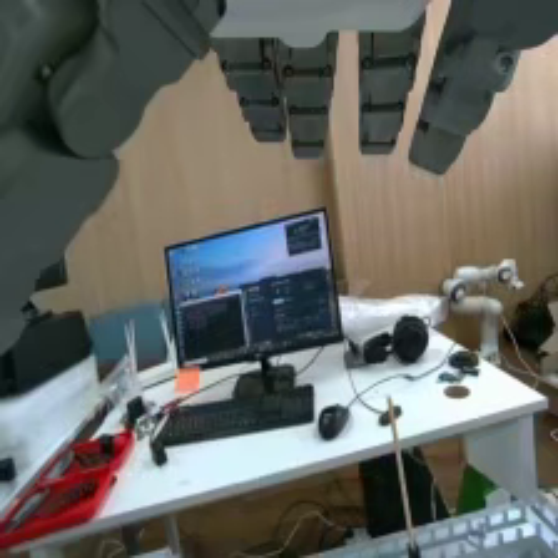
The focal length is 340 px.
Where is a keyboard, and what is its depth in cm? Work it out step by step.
Position in the image: (232, 417)
Edges: (163, 428), (313, 403)
Span in the image = sqrt((313 - 163)^2 + (428 - 403)^2) = 152 px
Actual span ≈ 42.5 cm
Distance = focal length * actual span / span in the image = 340 * 42.5 / 152 = 95.1 cm
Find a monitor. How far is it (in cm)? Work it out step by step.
Position in the image: (262, 292)
Edges: (173, 303), (334, 283)
Span in the image = sqrt((334 - 173)^2 + (303 - 283)^2) = 162 px
Actual span ≈ 52.0 cm
Distance = focal length * actual span / span in the image = 340 * 52.0 / 162 = 109.1 cm
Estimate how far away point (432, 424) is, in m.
0.759
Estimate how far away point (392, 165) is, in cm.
259.6
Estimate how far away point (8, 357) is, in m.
0.991
